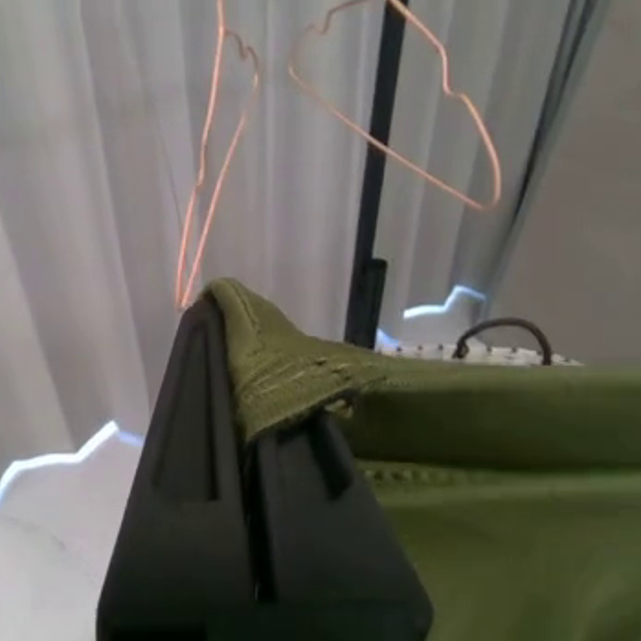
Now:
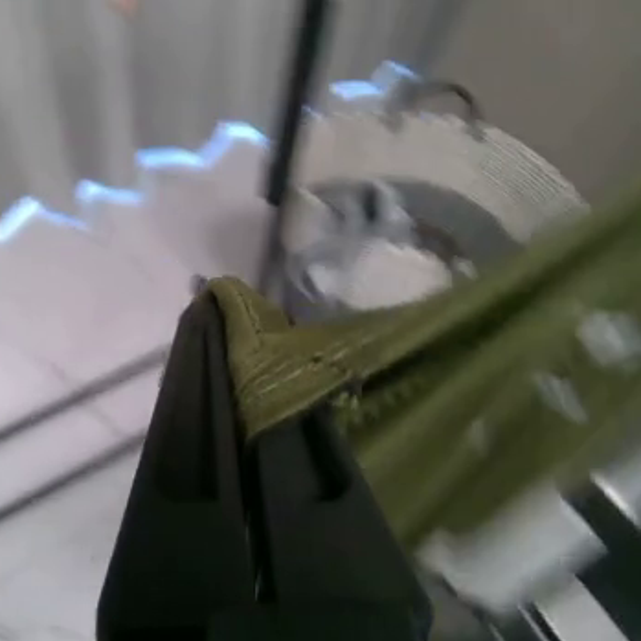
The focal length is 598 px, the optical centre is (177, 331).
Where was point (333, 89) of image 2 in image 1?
[405, 314]
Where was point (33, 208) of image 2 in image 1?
[112, 431]
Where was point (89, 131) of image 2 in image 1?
[167, 359]
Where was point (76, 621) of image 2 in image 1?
out of view
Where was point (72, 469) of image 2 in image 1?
out of view
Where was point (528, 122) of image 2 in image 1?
[610, 341]
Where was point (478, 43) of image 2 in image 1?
[542, 268]
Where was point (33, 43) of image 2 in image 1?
[119, 288]
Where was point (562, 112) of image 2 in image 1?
out of view
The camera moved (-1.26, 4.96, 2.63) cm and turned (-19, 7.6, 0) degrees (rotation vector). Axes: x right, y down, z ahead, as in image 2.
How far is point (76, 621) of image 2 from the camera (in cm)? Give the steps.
Match in image 1: out of view, so can't triangulate
Depth by eye ≈ 97.2 cm
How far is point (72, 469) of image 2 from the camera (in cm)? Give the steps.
Match in image 1: out of view, so can't triangulate
Depth by eye ≈ 111.6 cm
